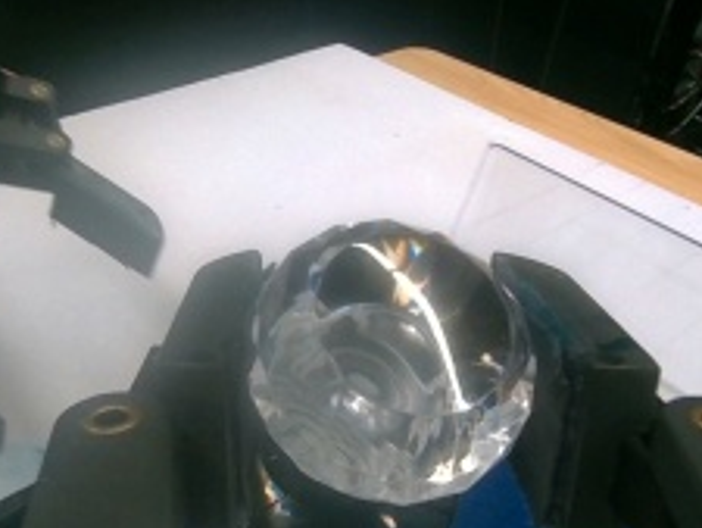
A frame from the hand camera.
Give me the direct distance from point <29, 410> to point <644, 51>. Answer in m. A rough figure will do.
1.53 meters
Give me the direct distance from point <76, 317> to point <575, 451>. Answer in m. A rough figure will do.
0.28 meters
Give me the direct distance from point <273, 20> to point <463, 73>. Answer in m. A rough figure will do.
0.70 meters
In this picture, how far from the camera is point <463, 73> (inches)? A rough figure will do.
24 inches
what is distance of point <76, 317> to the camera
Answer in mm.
312 millimeters
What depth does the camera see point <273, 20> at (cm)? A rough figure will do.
122 centimeters
